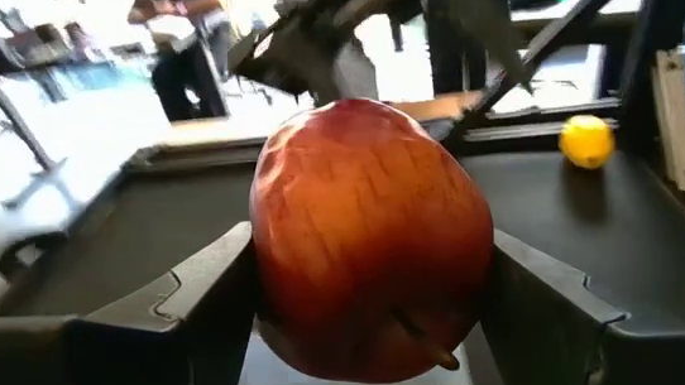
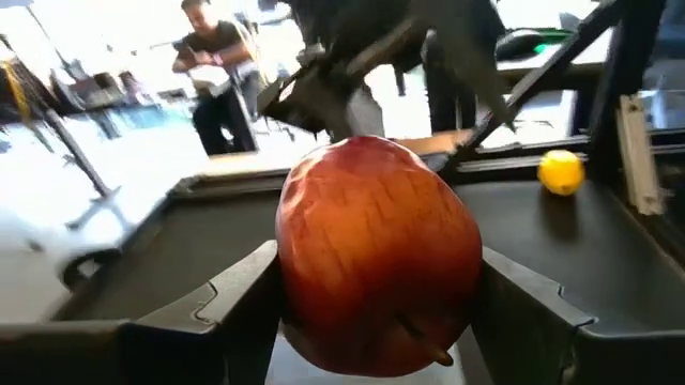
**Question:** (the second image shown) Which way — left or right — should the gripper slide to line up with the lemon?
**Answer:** right

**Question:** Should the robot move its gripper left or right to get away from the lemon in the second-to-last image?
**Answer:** left

